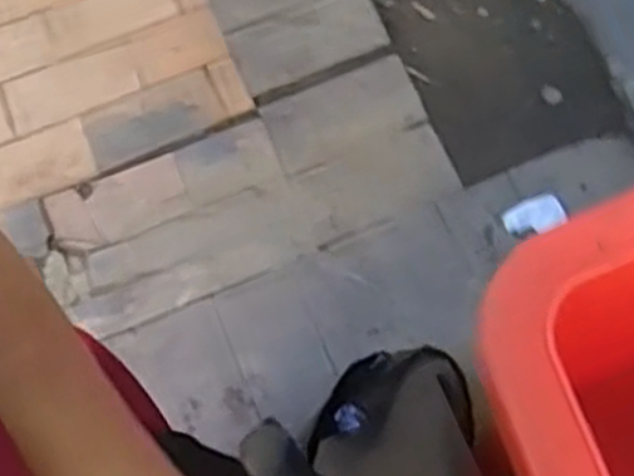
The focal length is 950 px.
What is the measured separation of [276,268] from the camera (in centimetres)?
142.8

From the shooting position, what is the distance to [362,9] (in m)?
1.552

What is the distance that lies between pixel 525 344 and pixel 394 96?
3.191ft

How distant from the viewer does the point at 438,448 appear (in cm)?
74.3

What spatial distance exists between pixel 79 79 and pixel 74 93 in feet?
0.089

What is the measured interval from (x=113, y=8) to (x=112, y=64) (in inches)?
4.47

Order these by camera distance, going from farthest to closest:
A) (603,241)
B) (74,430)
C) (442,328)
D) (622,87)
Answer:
(622,87) > (442,328) > (603,241) > (74,430)

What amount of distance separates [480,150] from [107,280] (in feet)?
1.969

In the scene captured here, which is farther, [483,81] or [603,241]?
[483,81]

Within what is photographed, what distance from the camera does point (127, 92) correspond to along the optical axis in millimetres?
1520

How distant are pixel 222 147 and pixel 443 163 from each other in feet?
1.136

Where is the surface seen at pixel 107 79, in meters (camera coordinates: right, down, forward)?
(-0.337, -0.255, 1.530)

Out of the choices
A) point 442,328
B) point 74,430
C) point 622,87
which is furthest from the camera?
point 622,87

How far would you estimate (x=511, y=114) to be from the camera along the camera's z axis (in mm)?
1477

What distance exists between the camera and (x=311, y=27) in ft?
5.083

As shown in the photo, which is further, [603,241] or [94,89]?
[94,89]

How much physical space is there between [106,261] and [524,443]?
974 mm

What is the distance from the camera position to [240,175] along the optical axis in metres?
1.478

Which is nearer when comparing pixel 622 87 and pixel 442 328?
pixel 442 328

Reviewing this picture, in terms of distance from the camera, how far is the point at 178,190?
147.3 cm

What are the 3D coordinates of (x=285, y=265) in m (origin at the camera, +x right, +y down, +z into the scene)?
(-0.046, 0.040, 1.429)

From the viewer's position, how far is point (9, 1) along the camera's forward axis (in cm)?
160.6

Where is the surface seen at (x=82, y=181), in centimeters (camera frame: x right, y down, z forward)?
(-36.0, -8.8, 147.2)
